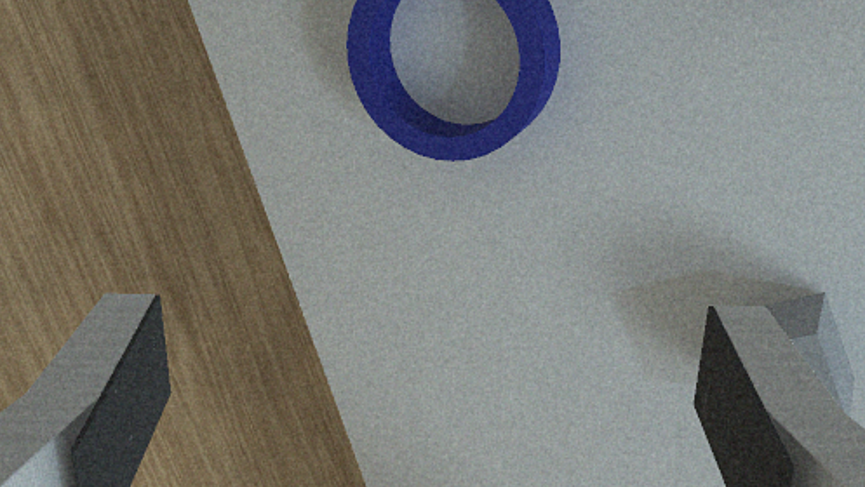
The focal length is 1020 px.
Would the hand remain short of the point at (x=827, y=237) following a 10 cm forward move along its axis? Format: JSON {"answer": true}
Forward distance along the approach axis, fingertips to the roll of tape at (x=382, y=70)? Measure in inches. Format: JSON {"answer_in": 13.7}
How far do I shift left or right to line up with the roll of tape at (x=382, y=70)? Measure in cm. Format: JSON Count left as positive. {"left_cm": 2.7}
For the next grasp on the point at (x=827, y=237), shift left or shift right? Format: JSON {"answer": "right"}
